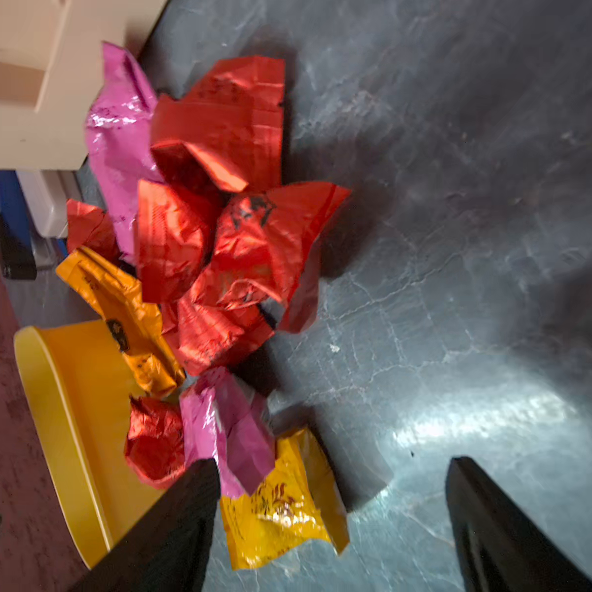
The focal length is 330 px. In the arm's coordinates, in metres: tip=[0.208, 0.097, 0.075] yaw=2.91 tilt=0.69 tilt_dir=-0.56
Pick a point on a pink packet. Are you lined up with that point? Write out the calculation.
Pink packet: at (124, 105)
Spot straight below the gripper: (422, 385)
Error right in the image ≈ -0.182 m
Error up in the image ≈ 0.123 m
Image right, in the arm's axes = (cos(yaw), sin(yaw)) = (cos(2.91), sin(2.91)) = (-0.973, 0.230)
Image up, in the arm's axes = (-sin(yaw), cos(yaw)) = (-0.230, -0.973)
Move = error right × image right + error up × image up = -0.182 × (-0.973, 0.230) + 0.123 × (-0.230, -0.973) = (0.149, -0.162) m
Target = tip + move = (0.208, 0.097) + (0.149, -0.162) = (0.357, -0.065) m
Length of the move = √(0.149² + (-0.162)²) = 0.220 m
Lined up (within 0.02 m)? 0.220 ≥ 0.02, so no
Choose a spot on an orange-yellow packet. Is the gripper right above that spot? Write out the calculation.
Orange-yellow packet: at (295, 510)
Spot straight below the gripper: (422, 385)
Error right in the image ≈ -0.049 m
Error up in the image ≈ -0.070 m
Image right, in the arm's axes = (cos(yaw), sin(yaw)) = (cos(2.91), sin(2.91)) = (-0.973, 0.230)
Image up, in the arm's axes = (-sin(yaw), cos(yaw)) = (-0.230, -0.973)
Move = error right × image right + error up × image up = -0.049 × (-0.973, 0.230) + (-0.070) × (-0.230, -0.973) = (0.064, 0.057) m
Target = tip + move = (0.208, 0.097) + (0.064, 0.057) = (0.272, 0.154) m
Length of the move = √(0.064² + 0.057²) = 0.086 m
Lined up (within 0.02 m)? 0.086 ≥ 0.02, so no
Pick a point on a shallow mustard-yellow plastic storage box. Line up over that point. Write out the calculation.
Shallow mustard-yellow plastic storage box: at (78, 381)
Spot straight below the gripper: (422, 385)
Error right in the image ≈ -0.268 m
Error up in the image ≈ -0.064 m
Image right, in the arm's axes = (cos(yaw), sin(yaw)) = (cos(2.91), sin(2.91)) = (-0.973, 0.230)
Image up, in the arm's axes = (-sin(yaw), cos(yaw)) = (-0.230, -0.973)
Move = error right × image right + error up × image up = -0.268 × (-0.973, 0.230) + (-0.064) × (-0.230, -0.973) = (0.275, 0.001) m
Target = tip + move = (0.208, 0.097) + (0.275, 0.001) = (0.483, 0.098) m
Length of the move = √(0.275² + 0.001²) = 0.275 m
Lined up already (within 0.02 m)? 0.275 ≥ 0.02, so no
